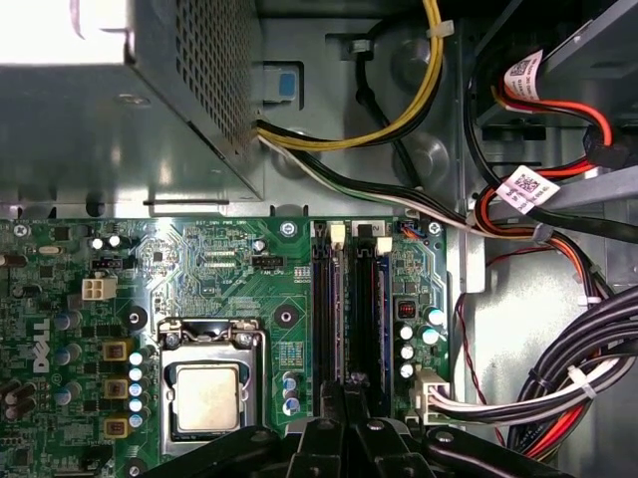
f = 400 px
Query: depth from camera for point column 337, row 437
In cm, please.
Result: Approx. 9.7 cm
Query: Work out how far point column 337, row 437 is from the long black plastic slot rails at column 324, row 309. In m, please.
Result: Approx. 0.098 m
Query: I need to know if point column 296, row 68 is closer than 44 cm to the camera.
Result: Yes
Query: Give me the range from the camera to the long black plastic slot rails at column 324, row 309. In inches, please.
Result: Approx. 7.6 in
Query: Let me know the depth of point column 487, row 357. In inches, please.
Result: Approx. 8.3 in
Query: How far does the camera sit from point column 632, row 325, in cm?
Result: Approx. 13.6 cm
